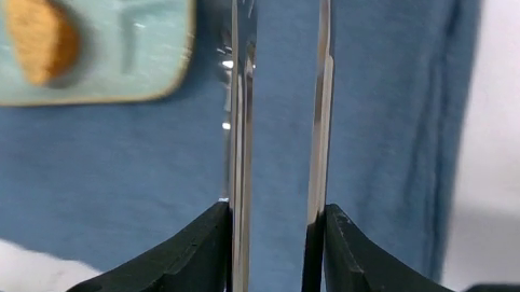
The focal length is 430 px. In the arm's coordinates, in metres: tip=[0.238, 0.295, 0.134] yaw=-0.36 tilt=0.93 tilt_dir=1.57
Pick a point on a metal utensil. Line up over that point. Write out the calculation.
Metal utensil: at (319, 115)
Where the gripper would land: (361, 189)
Error right in the image ≈ -0.025 m
Error up in the image ≈ 0.043 m
Image right, in the arm's axes = (cos(yaw), sin(yaw)) = (cos(-0.36), sin(-0.36)) = (0.936, -0.352)
Image up, in the arm's axes = (-sin(yaw), cos(yaw)) = (0.352, 0.936)
Move = error right × image right + error up × image up = -0.025 × (0.936, -0.352) + 0.043 × (0.352, 0.936) = (-0.008, 0.049) m
New position = tip + move = (0.238, 0.295) + (-0.008, 0.049) = (0.230, 0.344) m
Length of the move = √((-0.008)² + 0.049²) = 0.050 m
Lined up to begin with (within 0.02 m)? 0.050 ≥ 0.02, so no
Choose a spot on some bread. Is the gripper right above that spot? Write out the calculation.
Bread: at (43, 35)
Where the gripper would land: (361, 189)
Error right in the image ≈ -0.221 m
Error up in the image ≈ 0.104 m
Image right, in the arm's axes = (cos(yaw), sin(yaw)) = (cos(-0.36), sin(-0.36)) = (0.936, -0.352)
Image up, in the arm's axes = (-sin(yaw), cos(yaw)) = (0.352, 0.936)
Move = error right × image right + error up × image up = -0.221 × (0.936, -0.352) + 0.104 × (0.352, 0.936) = (-0.170, 0.175) m
New position = tip + move = (0.238, 0.295) + (-0.170, 0.175) = (0.068, 0.470) m
Length of the move = √((-0.170)² + 0.175²) = 0.244 m
Lined up (within 0.02 m)? 0.244 ≥ 0.02, so no
